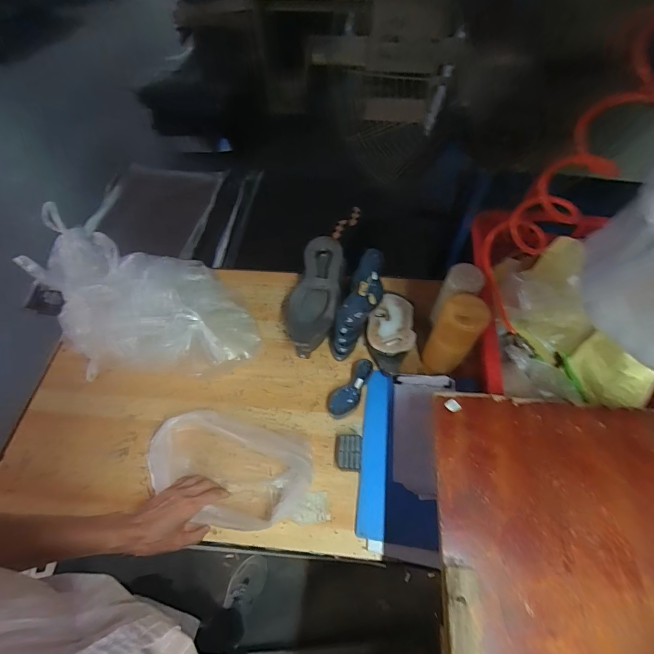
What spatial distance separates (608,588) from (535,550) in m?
0.08

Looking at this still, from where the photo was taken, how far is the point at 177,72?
2.29 metres

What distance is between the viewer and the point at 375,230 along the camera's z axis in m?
1.73

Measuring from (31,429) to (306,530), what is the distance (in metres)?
0.59

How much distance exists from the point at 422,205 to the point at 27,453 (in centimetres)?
158.3

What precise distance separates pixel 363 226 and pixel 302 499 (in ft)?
4.44

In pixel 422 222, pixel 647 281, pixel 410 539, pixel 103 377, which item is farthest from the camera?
pixel 422 222

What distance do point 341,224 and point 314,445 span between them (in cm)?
118.5

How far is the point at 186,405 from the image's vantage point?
750mm

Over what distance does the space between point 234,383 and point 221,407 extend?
0.200ft

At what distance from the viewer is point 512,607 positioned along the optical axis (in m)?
0.40

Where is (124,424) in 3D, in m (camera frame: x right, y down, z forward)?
(-0.418, 0.202, 0.728)

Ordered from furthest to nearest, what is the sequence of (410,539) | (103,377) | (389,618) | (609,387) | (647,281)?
(389,618)
(103,377)
(609,387)
(410,539)
(647,281)

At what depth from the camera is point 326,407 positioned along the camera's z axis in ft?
2.44

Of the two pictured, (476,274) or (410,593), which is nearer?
(476,274)

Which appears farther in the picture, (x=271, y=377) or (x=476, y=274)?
(x=271, y=377)

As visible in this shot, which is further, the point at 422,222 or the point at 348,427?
the point at 422,222

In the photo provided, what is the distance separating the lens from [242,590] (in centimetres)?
113.4

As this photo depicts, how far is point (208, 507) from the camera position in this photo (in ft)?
2.02

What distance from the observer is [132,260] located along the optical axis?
29.70 inches

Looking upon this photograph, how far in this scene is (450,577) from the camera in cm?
39.9

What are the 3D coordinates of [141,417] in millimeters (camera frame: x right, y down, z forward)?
(-389, 189, 740)

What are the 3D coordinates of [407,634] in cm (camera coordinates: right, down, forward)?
(23.3, 90.2, 105.6)
